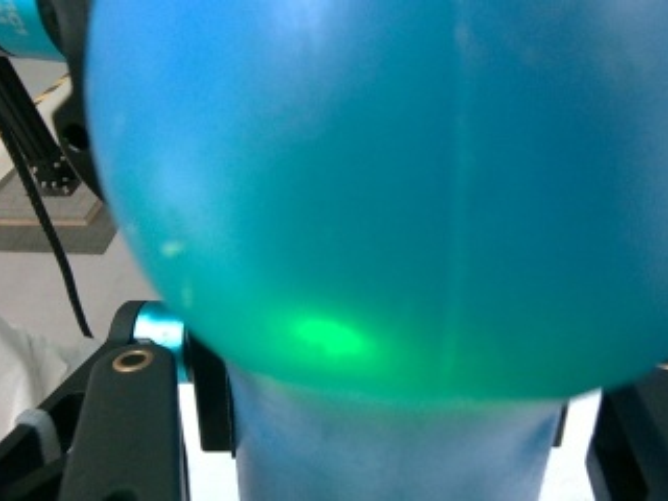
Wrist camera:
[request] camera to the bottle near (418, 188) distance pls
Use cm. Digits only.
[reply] 4.7
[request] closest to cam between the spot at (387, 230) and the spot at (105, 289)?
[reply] spot at (387, 230)
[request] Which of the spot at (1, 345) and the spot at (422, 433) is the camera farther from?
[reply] spot at (1, 345)
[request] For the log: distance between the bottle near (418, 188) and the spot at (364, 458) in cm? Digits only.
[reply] 4.2
